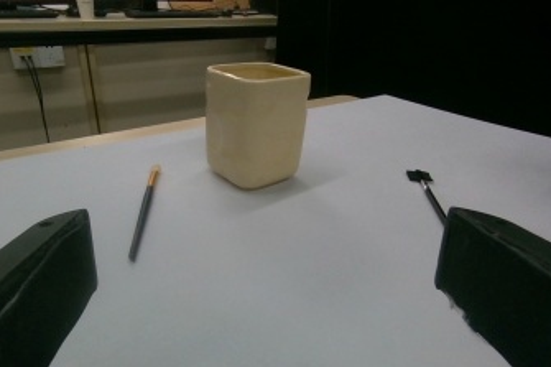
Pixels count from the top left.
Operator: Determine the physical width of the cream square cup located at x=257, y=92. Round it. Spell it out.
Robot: Ten centimetres
